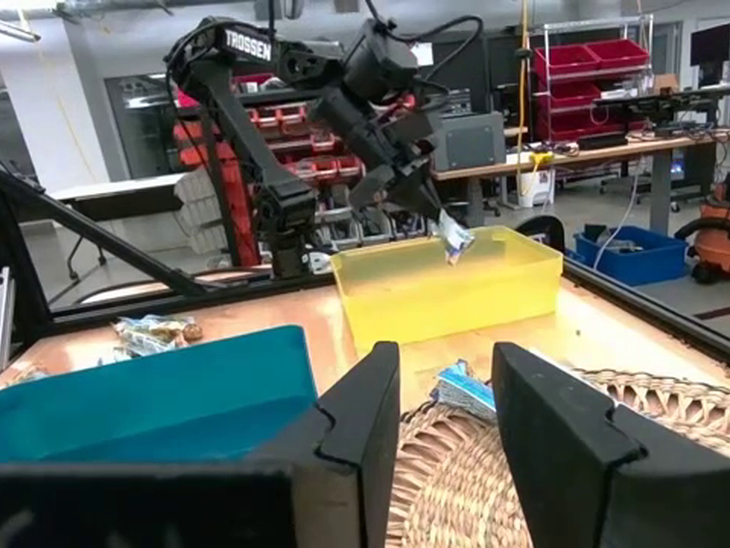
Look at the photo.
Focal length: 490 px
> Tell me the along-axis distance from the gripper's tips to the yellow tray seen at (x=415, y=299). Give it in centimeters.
About 38.5 centimeters along the axis.
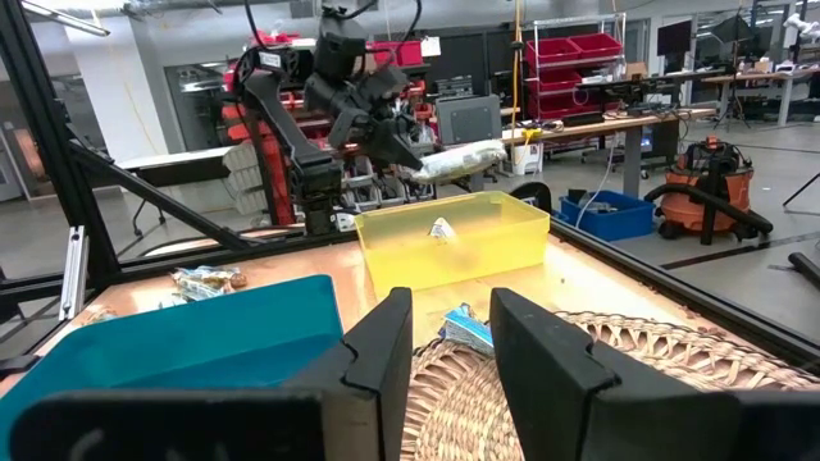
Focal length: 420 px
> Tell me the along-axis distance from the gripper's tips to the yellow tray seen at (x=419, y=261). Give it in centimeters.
About 38.3 centimeters along the axis.
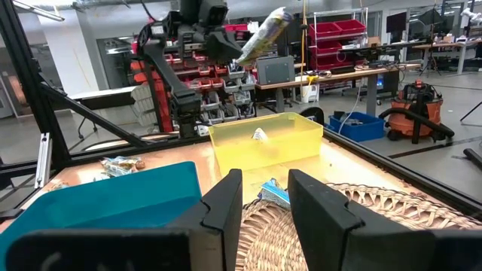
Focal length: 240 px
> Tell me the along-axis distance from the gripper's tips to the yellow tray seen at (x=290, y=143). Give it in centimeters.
About 40.4 centimeters along the axis.
